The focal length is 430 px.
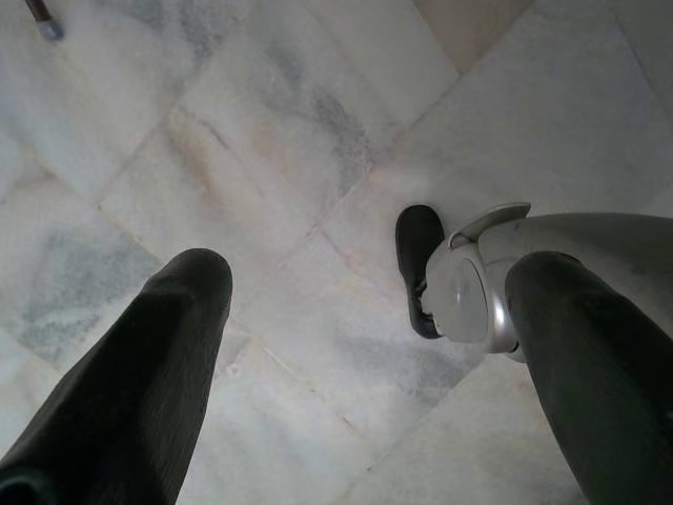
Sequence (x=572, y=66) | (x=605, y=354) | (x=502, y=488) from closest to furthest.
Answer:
(x=605, y=354) < (x=572, y=66) < (x=502, y=488)

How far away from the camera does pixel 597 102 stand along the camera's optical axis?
0.589 meters

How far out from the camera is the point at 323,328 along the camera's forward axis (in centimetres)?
63.5

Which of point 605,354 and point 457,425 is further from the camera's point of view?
point 457,425

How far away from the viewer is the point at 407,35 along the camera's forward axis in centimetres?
59.3

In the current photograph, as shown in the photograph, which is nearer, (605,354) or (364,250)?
(605,354)

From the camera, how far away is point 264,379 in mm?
645

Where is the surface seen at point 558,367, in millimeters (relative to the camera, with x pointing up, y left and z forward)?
(-22, -42, 81)

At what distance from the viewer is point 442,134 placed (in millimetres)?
604

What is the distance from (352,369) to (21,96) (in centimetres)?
62.8

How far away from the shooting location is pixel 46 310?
0.651m

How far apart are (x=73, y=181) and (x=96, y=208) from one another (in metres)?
0.052

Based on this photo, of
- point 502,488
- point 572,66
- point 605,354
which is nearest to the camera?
point 605,354

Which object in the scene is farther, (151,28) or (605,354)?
(151,28)

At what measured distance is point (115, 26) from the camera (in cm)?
60.7

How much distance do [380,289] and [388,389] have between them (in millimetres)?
152

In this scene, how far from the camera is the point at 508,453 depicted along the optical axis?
2.097ft

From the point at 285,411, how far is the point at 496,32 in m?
0.625

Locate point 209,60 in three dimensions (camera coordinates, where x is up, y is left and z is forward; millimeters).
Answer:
(271, 184, 606)

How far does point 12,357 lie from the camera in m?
0.659

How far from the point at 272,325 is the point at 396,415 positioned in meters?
0.229

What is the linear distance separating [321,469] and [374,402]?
0.135 m

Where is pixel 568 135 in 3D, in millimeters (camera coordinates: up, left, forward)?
(162, -320, 596)
